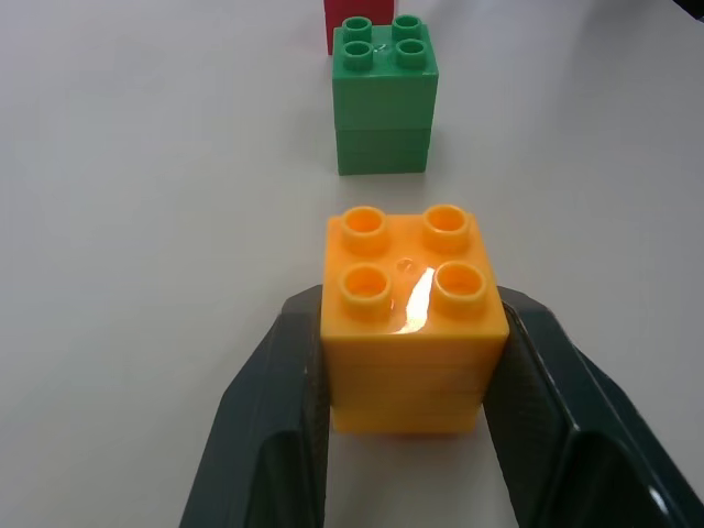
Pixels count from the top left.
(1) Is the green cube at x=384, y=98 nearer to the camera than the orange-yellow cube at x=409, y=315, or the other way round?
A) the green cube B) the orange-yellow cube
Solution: B
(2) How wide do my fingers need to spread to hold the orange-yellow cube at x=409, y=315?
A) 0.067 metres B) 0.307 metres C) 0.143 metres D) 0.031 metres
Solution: D
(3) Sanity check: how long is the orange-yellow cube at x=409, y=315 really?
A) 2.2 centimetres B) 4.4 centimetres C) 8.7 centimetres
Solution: B
